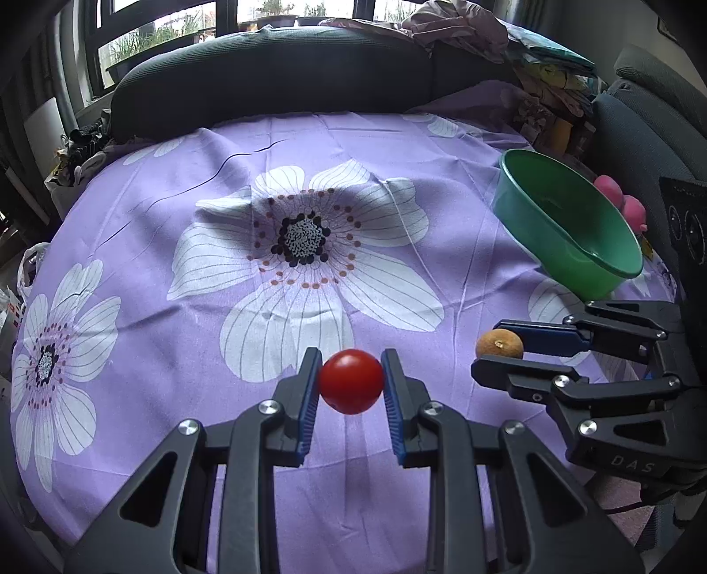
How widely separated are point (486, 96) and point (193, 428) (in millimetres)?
743

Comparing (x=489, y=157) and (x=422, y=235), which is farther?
(x=489, y=157)

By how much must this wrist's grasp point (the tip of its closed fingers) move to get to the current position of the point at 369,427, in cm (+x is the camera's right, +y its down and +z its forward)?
(0.9, 4.4, 0.9)

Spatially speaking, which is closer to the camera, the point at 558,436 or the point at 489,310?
the point at 558,436

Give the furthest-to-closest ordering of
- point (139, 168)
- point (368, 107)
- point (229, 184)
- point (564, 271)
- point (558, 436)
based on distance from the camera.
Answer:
1. point (368, 107)
2. point (139, 168)
3. point (229, 184)
4. point (564, 271)
5. point (558, 436)

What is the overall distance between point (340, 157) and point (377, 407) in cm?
27.8

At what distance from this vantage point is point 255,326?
0.570ft

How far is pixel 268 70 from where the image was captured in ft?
1.282

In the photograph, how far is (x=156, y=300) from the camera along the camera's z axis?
16.8 cm

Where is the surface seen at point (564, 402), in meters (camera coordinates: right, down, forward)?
(0.084, 0.045, 0.077)

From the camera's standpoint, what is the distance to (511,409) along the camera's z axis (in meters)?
0.142

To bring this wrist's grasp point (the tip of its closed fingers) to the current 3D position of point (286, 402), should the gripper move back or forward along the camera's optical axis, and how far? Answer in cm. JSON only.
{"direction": "back", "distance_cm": 4.9}

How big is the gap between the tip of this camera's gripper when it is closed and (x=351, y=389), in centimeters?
3.2

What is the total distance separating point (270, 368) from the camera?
0.514 ft

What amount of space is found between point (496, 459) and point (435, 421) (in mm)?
24

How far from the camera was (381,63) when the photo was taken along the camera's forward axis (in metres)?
0.435

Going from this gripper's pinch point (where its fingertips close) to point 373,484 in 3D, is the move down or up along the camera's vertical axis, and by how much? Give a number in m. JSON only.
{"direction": "down", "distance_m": 0.065}

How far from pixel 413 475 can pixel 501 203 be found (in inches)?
9.77

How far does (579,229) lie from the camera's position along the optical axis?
0.273 meters

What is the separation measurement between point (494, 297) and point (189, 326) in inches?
9.07

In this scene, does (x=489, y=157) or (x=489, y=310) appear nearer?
(x=489, y=310)

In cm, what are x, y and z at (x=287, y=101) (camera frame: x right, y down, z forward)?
(-13.6, -38.1, 44.2)

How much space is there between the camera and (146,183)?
28.1 cm

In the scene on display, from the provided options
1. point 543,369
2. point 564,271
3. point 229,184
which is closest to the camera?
point 543,369

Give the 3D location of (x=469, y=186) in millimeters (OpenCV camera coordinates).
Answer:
(147, -132, 307)

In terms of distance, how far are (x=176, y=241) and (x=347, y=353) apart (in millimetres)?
188

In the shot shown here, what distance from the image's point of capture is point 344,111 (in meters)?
0.482
